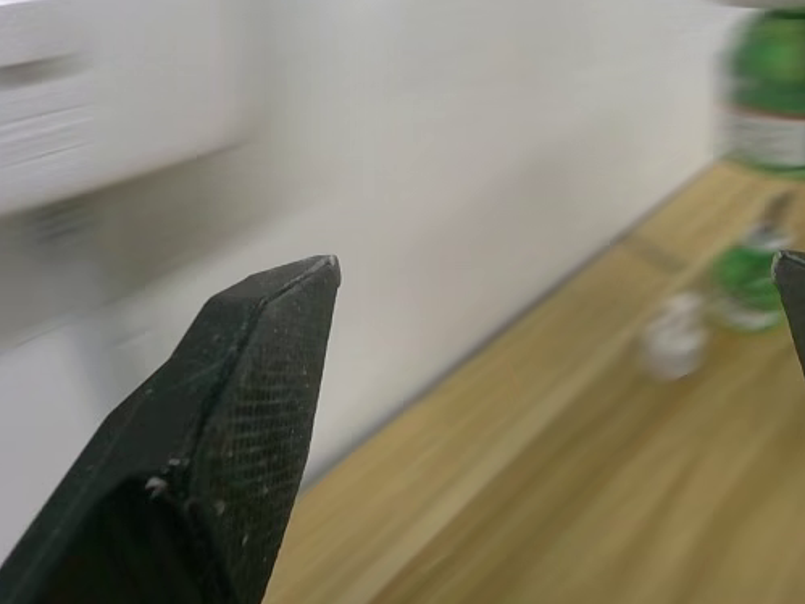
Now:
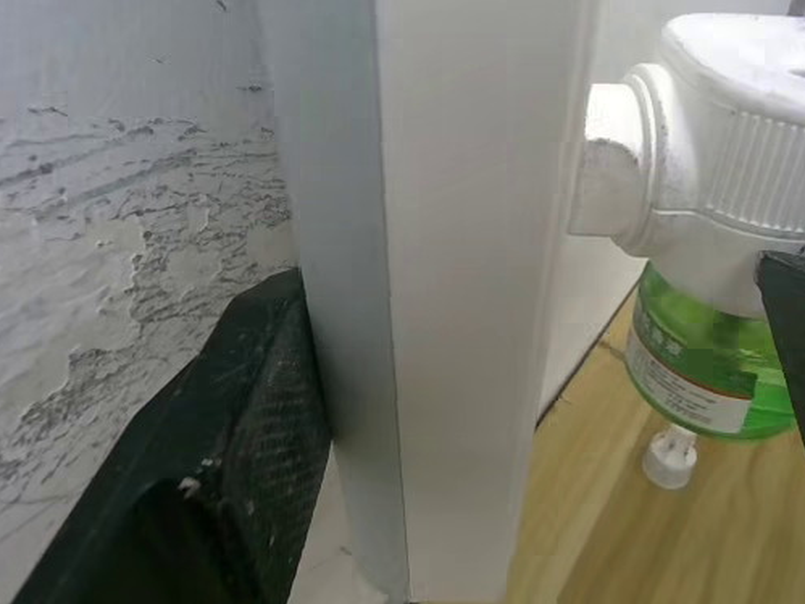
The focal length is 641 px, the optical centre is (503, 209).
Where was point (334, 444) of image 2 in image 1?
on the gripper
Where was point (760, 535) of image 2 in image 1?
[763, 431]
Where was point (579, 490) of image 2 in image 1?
[564, 371]
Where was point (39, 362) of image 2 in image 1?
out of view
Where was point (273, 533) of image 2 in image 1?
on the gripper
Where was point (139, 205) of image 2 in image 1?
out of view
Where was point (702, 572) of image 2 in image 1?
[684, 459]
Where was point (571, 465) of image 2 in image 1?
[561, 349]
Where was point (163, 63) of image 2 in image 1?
out of view
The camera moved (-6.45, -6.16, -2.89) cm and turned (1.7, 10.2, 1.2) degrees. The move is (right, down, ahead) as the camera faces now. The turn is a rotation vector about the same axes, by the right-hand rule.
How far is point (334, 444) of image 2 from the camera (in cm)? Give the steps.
In image 1: it moves with the camera, so can't triangulate
Estimated depth ~ 8.9 cm
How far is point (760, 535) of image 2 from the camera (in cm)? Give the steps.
In image 1: (763, 431)
Lens distortion: small
Without the rotation = (763, 431) rotated by (-1.7, -10.2, -1.2) degrees = (644, 436)
Parallax in x = 644 - 760 = -116 px
Pixels from centre = 644 - 503 = 141 px
Depth = (focal length * move right - pixels from centre * move ahead) / parallax = (641 * (-6.45) - 141 * (-2.89)) / (-116) = (-4134.45 - (-407.49)) / (-116) = -3726.96 / (-116) = 32.1 cm
